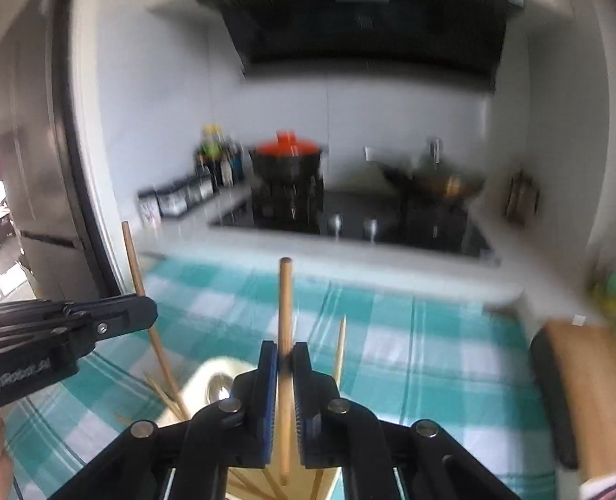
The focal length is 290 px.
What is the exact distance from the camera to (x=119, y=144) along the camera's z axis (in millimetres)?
633

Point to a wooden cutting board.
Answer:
[599, 394]

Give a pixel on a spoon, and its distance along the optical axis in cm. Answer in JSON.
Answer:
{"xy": [221, 389], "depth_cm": 25.2}

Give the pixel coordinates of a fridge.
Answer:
[33,162]

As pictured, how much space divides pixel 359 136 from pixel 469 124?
1.381 ft

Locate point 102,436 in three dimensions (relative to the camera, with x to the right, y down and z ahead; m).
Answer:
(-0.287, 0.261, 0.259)

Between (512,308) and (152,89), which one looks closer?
(512,308)

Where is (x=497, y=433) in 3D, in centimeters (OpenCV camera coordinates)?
(28.0, 25.0, 27.6)

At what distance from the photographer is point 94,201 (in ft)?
1.956

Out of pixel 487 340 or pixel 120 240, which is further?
pixel 120 240

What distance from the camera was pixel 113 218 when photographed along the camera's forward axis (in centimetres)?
65.8

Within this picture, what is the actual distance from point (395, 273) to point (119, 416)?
1.816ft

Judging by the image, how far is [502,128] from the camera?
0.803 m

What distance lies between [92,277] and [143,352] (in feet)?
1.853

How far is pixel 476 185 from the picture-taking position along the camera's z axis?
634 mm

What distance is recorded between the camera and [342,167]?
3.449ft

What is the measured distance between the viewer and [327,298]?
1.832ft

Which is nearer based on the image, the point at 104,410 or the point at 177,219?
the point at 104,410

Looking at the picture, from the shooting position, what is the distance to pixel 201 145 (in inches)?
39.49

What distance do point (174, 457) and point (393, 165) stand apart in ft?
2.358
